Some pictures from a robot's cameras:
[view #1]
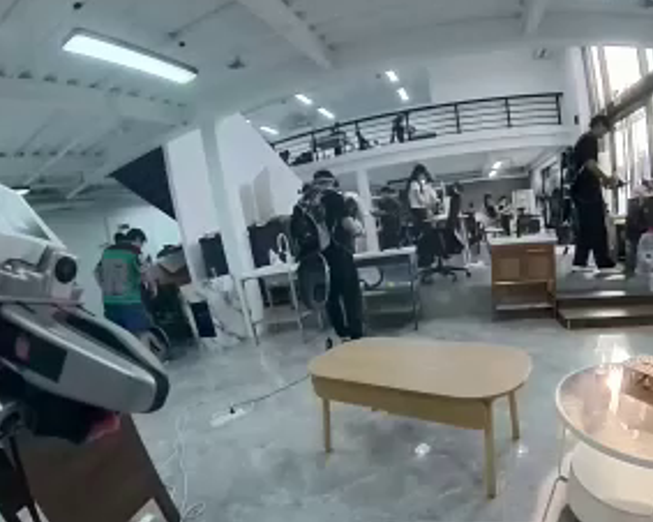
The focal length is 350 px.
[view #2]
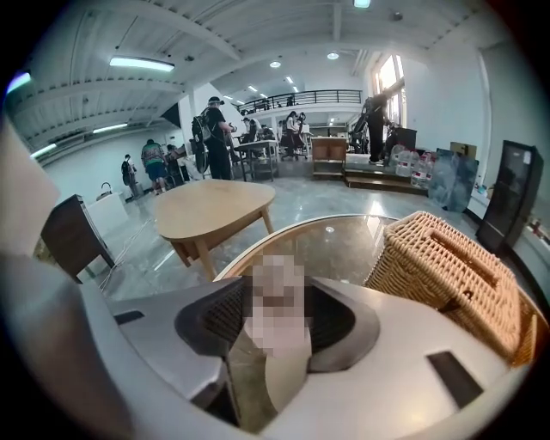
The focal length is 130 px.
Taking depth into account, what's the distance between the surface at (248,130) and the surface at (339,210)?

roughly 10.3 ft

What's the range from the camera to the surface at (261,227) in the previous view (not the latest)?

roughly 14.9 ft

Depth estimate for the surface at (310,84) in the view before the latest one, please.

roughly 12.6 ft

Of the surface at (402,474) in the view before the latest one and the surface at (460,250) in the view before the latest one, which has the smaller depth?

the surface at (402,474) in the view before the latest one

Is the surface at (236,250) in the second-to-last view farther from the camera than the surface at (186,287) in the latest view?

yes

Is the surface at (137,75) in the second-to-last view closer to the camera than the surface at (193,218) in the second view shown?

no

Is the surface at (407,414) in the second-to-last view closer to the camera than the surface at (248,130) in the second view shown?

yes

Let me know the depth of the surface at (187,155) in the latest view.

roughly 11.6 ft

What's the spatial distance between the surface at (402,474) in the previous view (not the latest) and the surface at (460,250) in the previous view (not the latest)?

roughly 10.9 ft

